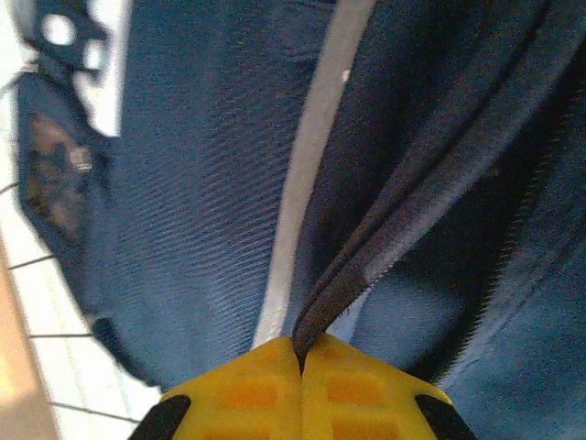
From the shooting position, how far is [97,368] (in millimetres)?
420

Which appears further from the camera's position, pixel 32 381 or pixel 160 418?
pixel 32 381

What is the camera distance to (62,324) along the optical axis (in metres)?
0.447

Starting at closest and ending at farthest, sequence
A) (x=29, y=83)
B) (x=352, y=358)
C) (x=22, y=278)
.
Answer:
(x=352, y=358), (x=29, y=83), (x=22, y=278)

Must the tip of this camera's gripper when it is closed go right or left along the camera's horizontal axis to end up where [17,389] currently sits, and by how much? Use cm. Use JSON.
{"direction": "left", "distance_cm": 41.9}

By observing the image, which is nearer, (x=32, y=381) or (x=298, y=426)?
(x=298, y=426)

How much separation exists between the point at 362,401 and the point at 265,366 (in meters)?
0.020

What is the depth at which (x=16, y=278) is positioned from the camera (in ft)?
1.632

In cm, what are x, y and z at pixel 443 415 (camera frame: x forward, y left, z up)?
(5.7, -2.4, -3.0)

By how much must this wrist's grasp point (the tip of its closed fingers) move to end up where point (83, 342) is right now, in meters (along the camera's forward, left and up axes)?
(0.334, 0.251, -0.107)

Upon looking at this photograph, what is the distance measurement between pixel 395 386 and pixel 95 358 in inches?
17.73

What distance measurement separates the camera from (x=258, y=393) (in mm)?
71

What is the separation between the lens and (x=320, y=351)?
0.080m

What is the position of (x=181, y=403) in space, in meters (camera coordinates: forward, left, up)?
(0.061, 0.019, -0.030)

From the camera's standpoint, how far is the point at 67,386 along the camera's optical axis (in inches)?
18.67

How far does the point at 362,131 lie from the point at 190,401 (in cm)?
7.6

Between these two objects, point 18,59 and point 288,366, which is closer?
point 288,366

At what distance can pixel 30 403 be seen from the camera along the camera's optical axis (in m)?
0.555

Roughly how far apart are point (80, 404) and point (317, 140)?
0.525 metres

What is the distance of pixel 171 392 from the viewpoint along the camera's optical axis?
2.57 inches

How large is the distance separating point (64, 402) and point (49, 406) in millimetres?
58

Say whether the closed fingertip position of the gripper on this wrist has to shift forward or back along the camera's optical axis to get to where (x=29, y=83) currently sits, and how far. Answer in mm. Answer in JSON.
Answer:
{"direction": "forward", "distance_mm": 146}

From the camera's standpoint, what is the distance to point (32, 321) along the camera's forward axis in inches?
19.49

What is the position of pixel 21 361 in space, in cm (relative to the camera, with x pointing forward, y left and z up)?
(55.0, 41.7, -21.1)

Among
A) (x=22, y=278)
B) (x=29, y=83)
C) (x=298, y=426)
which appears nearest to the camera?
(x=298, y=426)

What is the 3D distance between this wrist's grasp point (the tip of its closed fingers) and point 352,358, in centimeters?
2.0

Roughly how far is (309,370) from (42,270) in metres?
0.495
